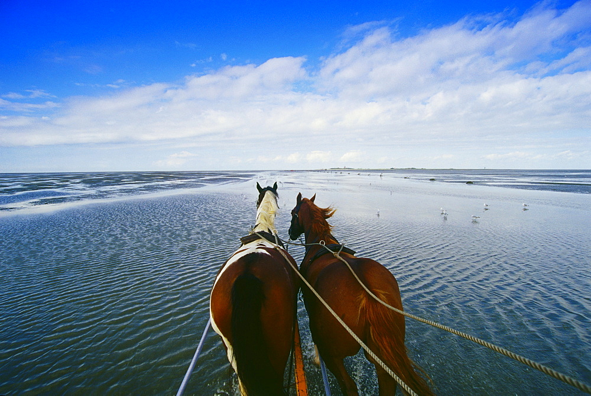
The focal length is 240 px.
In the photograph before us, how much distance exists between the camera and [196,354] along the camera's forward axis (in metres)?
3.28

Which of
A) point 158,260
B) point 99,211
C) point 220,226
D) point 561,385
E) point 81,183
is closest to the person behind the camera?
point 561,385

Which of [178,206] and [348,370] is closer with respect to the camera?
[348,370]

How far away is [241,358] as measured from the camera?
2561 millimetres

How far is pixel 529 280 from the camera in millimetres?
6793

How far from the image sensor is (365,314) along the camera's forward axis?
8.83 feet

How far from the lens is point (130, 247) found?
9.44 meters

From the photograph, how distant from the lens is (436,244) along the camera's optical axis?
1003cm

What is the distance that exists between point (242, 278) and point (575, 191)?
4271 cm

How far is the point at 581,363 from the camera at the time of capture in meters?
4.08

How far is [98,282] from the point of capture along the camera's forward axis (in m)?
6.70

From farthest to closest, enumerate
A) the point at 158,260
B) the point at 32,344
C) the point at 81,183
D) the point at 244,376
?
the point at 81,183, the point at 158,260, the point at 32,344, the point at 244,376

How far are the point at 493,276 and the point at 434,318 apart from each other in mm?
3492

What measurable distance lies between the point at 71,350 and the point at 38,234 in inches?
411

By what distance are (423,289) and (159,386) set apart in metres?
6.19

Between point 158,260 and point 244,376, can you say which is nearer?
point 244,376

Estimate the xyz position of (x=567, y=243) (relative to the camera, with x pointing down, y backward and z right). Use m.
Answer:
(1.93, -10.05, 11.53)

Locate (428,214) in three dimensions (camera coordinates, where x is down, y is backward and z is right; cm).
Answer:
(112, -1606, 899)

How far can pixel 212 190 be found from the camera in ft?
103

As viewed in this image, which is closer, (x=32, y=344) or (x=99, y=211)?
(x=32, y=344)

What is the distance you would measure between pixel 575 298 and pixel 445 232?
19.5ft

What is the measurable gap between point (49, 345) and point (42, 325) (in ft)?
2.79

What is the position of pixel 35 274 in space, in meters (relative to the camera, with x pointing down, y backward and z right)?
(2.29, -7.06, -7.75)
